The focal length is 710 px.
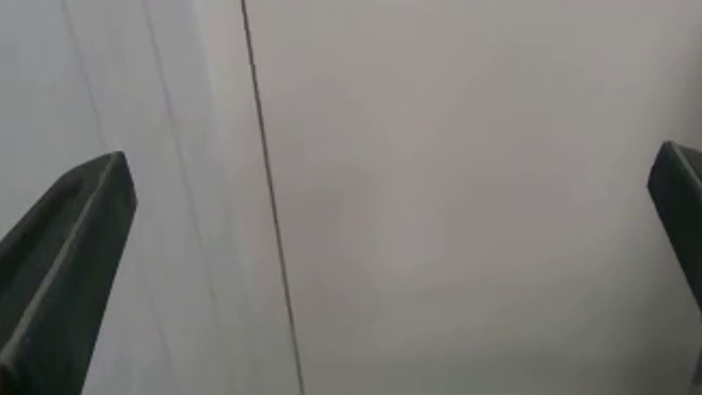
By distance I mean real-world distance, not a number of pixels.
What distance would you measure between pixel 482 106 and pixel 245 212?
0.218 meters

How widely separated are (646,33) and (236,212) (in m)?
0.358

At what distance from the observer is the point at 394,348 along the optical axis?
0.715 m

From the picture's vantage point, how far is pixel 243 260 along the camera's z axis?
631 mm

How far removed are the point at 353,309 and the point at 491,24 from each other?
30.0cm

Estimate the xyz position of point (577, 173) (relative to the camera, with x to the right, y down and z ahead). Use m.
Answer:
(0.194, -0.020, 0.605)

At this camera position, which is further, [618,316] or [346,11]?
[618,316]

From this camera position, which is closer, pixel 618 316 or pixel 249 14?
pixel 249 14

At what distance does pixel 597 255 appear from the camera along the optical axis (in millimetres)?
659

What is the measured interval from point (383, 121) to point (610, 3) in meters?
0.191

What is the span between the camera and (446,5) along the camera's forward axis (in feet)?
1.698

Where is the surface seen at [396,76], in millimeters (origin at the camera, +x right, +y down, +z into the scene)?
(34, -93, 547)

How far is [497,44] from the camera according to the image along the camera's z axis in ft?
1.759

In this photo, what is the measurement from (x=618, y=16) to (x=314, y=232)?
30.2 centimetres

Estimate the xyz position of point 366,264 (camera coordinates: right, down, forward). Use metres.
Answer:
(0.013, 0.062, 0.649)

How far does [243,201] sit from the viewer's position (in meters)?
0.601

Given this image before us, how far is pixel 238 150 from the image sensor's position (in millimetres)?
574

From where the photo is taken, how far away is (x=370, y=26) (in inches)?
20.65

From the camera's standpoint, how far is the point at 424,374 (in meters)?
0.740

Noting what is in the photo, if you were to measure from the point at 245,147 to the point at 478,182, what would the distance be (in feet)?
0.654
